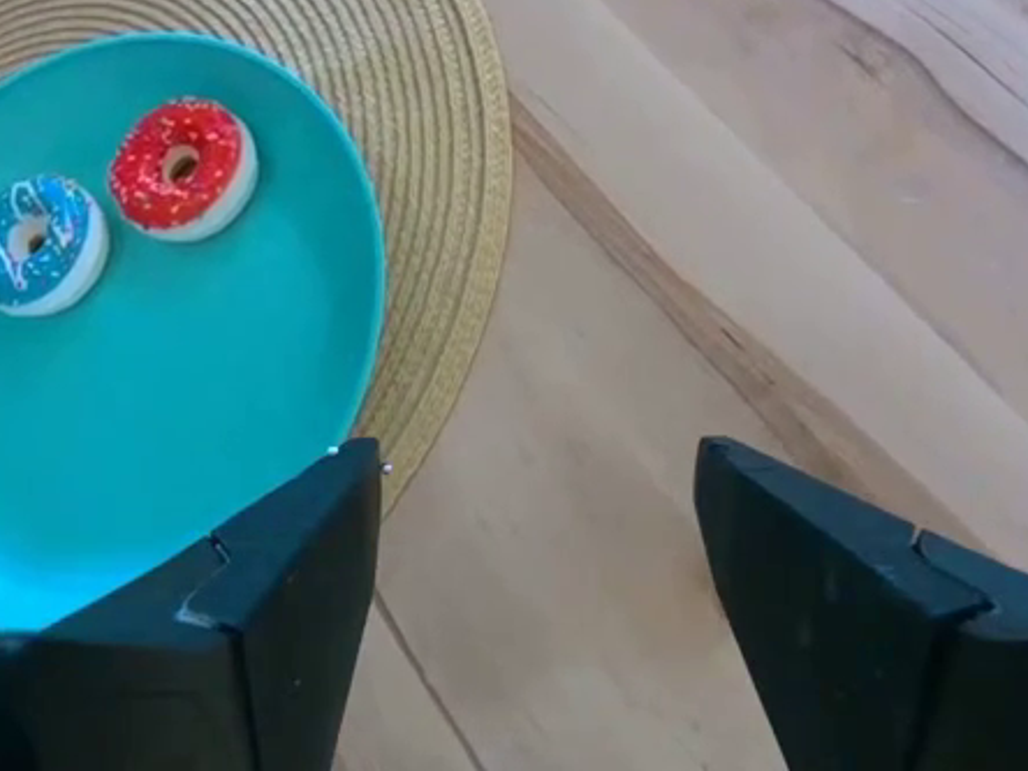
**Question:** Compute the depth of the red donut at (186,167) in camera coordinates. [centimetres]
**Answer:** 24.8 centimetres.

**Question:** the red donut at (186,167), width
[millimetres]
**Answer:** 48 millimetres.

